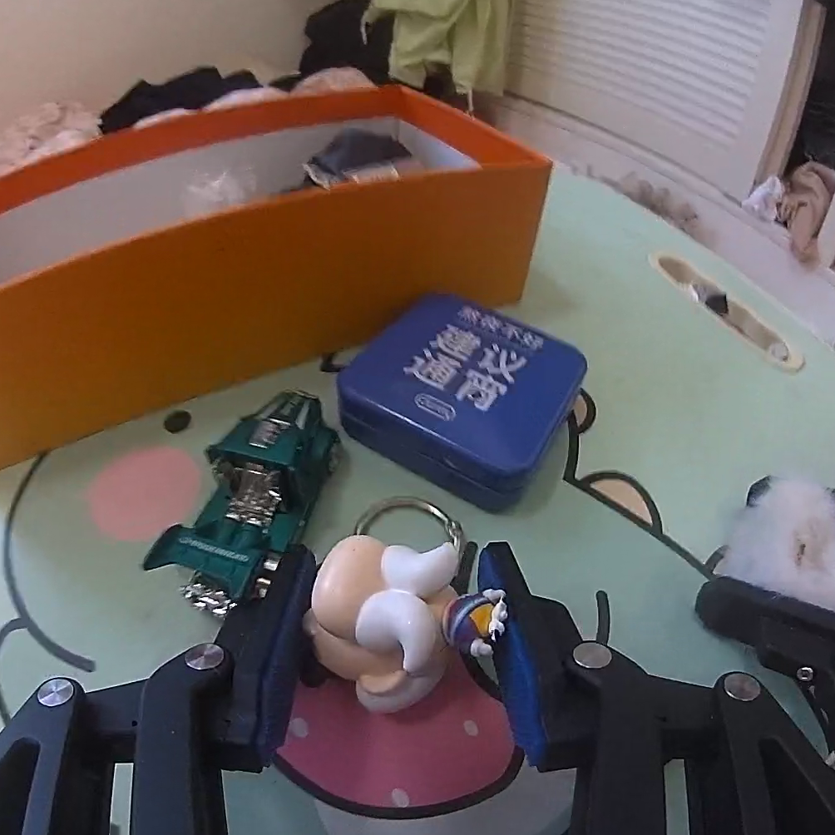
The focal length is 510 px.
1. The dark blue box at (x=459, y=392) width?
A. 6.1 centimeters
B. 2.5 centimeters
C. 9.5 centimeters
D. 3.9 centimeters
A
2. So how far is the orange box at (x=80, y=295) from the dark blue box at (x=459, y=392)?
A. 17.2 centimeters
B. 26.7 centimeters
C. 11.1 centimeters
C
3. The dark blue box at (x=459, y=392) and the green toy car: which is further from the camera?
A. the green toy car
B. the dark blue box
B
